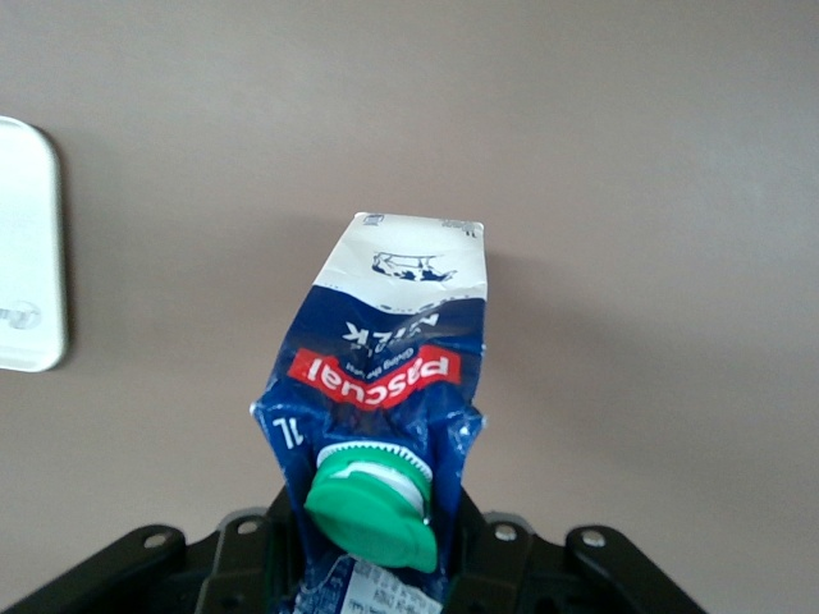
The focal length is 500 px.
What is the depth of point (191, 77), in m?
0.390
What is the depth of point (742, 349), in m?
0.420
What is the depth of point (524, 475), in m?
0.460
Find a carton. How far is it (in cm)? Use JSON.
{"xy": [390, 347], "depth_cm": 14.3}
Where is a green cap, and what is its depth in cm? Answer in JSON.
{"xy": [373, 505], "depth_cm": 10.9}
